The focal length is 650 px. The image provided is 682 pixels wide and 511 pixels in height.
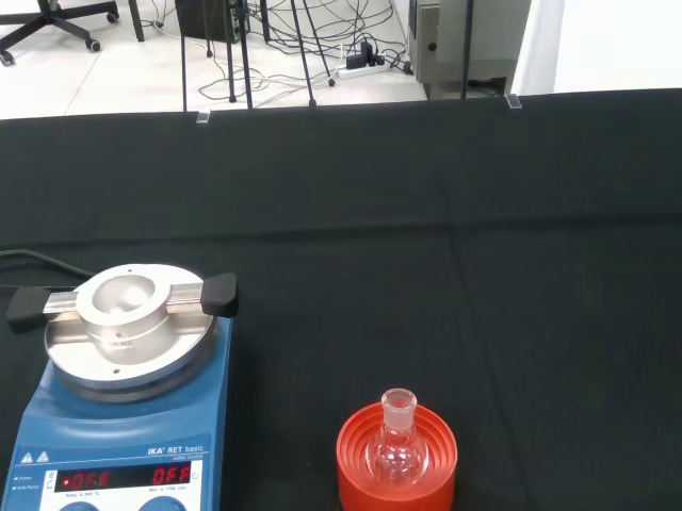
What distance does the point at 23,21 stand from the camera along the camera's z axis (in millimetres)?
3109

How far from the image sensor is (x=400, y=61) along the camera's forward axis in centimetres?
282.3

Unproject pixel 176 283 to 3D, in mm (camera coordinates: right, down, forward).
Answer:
(-151, 25, 586)

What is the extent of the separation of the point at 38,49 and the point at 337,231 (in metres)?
2.851

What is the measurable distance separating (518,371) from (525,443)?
0.264 ft

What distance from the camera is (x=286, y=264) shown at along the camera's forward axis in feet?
2.479

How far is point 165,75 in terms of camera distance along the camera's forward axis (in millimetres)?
2848

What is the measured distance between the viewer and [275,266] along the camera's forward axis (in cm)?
75.3

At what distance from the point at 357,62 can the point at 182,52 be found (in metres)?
0.803

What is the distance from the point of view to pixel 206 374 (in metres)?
0.559

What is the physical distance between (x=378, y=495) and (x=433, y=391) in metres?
0.151

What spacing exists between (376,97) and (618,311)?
2071mm

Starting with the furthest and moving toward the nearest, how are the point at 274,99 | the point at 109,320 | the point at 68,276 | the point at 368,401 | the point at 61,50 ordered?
the point at 61,50, the point at 274,99, the point at 68,276, the point at 368,401, the point at 109,320

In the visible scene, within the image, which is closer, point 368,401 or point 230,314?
point 230,314

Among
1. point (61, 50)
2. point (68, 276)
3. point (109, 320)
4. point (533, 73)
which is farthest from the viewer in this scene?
point (61, 50)

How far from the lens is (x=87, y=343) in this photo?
544 millimetres

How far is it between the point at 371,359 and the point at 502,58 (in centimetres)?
192.6

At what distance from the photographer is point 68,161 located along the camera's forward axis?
36.83 inches

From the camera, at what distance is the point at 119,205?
2.786ft

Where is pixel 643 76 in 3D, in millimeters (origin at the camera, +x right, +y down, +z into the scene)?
(745, -451, 1639)

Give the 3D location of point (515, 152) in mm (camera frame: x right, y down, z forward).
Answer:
(244, -148, 930)

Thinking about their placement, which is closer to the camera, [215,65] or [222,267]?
[222,267]

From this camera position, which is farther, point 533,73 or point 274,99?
point 274,99
